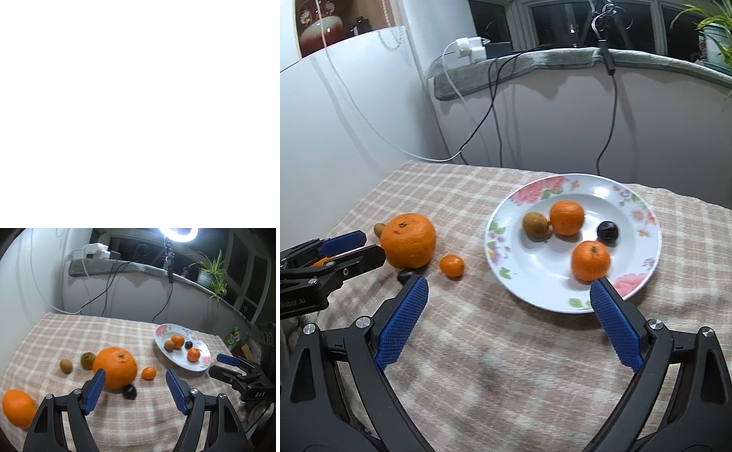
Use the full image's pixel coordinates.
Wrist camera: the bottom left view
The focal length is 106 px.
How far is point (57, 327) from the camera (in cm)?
25.4
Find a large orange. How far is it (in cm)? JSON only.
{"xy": [114, 367], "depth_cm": 14.6}
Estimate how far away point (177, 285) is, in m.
0.42
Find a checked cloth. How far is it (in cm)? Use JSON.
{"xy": [86, 335], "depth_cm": 25.6}
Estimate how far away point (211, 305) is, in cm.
49.0
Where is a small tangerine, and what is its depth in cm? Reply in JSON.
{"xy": [148, 373], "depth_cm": 19.4}
